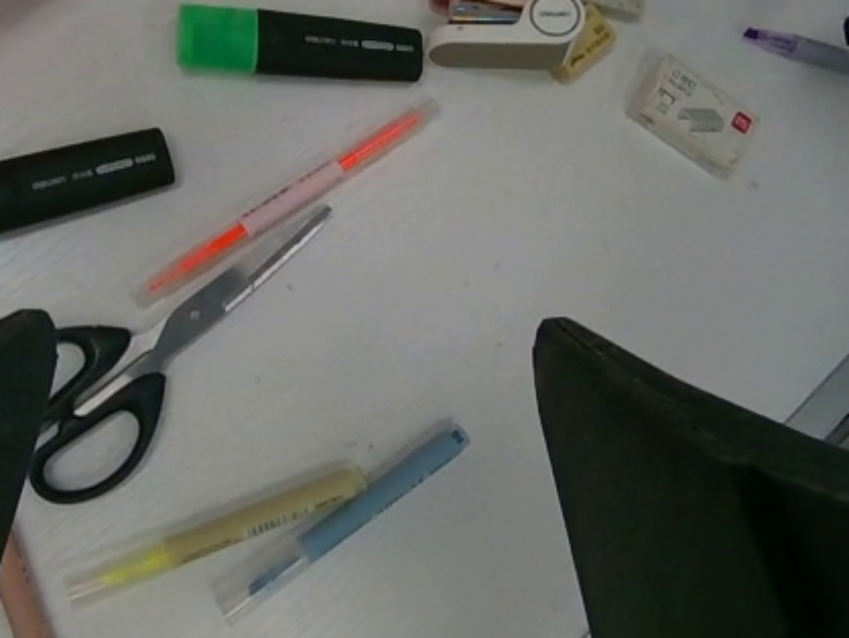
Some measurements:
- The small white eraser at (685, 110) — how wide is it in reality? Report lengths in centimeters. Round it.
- roughly 3 centimeters
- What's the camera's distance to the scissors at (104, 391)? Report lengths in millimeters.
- roughly 303 millimeters
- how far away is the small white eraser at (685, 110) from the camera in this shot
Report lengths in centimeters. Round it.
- roughly 36 centimeters
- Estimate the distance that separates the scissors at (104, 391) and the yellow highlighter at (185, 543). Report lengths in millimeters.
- roughly 65 millimeters
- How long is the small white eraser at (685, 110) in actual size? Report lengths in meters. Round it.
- roughly 0.06 meters
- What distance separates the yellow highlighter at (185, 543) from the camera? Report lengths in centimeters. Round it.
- roughly 30 centimeters
